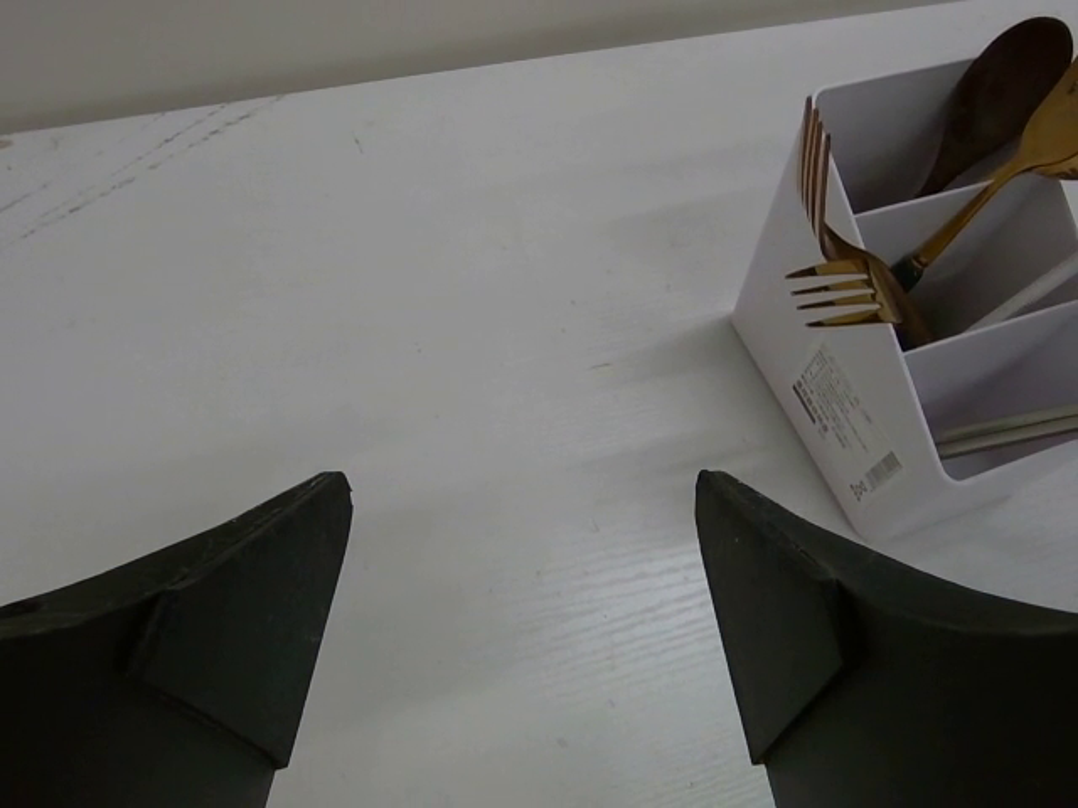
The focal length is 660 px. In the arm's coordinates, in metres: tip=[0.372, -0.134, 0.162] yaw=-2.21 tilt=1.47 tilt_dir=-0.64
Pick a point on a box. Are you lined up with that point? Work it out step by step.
Box: pixel (866, 404)
Where the gripper would land if lowered straight down: (525, 646)
Gap right in the picture: about 0.138 m
Gap up in the picture: about 0.080 m
Picture right, in the arm's axes = (cos(yaw), sin(yaw)) = (cos(-2.21), sin(-2.21)) = (-0.597, -0.803)
Picture up, in the arm's axes = (-sin(yaw), cos(yaw)) = (0.803, -0.597)
Move = gap right * picture right + gap up * picture up = 0.138 * (-0.597, -0.803) + 0.080 * (0.803, -0.597) = (-0.018, -0.159) m
New position = tip + move = (0.372, -0.134) + (-0.018, -0.159) = (0.354, -0.293) m
Length of the move = sqrt((-0.018)^2 + (-0.159)^2) = 0.160 m
Lined up (within 0.02 m)? 0.160 >= 0.02, so no
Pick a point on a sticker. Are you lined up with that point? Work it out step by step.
Sticker: pixel (866, 462)
Where the gripper would land if lowered straight down: (525, 646)
Gap right in the picture: about 0.145 m
Gap up in the picture: about 0.067 m
Picture right, in the arm's axes = (cos(yaw), sin(yaw)) = (cos(-2.21), sin(-2.21)) = (-0.597, -0.803)
Picture up, in the arm's axes = (-sin(yaw), cos(yaw)) = (0.803, -0.597)
Move = gap right * picture right + gap up * picture up = 0.145 * (-0.597, -0.803) + 0.067 * (0.803, -0.597) = (-0.033, -0.156) m
New position = tip + move = (0.372, -0.134) + (-0.033, -0.156) = (0.339, -0.290) m
Length of the move = sqrt((-0.033)^2 + (-0.156)^2) = 0.159 m
Lined up (within 0.02 m)? 0.159 >= 0.02, so no
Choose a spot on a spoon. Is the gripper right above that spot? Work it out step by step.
Spoon: pixel (1008, 79)
Where the gripper would land if lowered straight down: (525, 646)
Gap right in the picture: about 0.188 m
Gap up in the picture: about 0.181 m
Picture right, in the arm's axes = (cos(yaw), sin(yaw)) = (cos(-2.21), sin(-2.21)) = (-0.597, -0.803)
Picture up, in the arm's axes = (-sin(yaw), cos(yaw)) = (0.803, -0.597)
Move = gap right * picture right + gap up * picture up = 0.188 * (-0.597, -0.803) + 0.181 * (0.803, -0.597) = (0.033, -0.259) m
New position = tip + move = (0.372, -0.134) + (0.033, -0.259) = (0.405, -0.393) m
Length of the move = sqrt(0.033^2 + (-0.259)^2) = 0.261 m
Lined up (within 0.02 m)? 0.261 >= 0.02, so no
